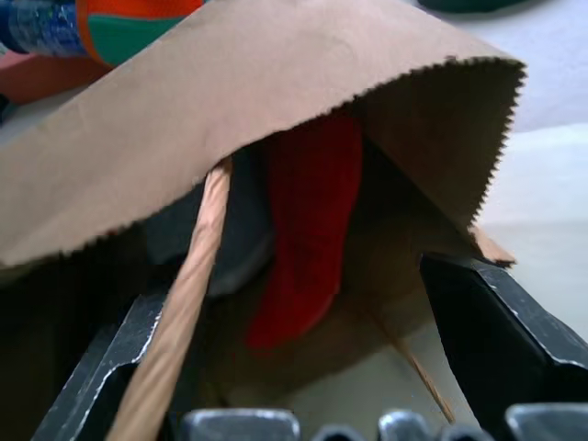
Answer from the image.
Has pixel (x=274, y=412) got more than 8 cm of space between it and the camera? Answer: no
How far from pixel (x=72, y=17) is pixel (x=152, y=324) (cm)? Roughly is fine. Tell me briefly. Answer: The distance is about 35 cm.
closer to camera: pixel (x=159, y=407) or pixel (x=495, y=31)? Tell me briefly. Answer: Going with pixel (x=159, y=407).
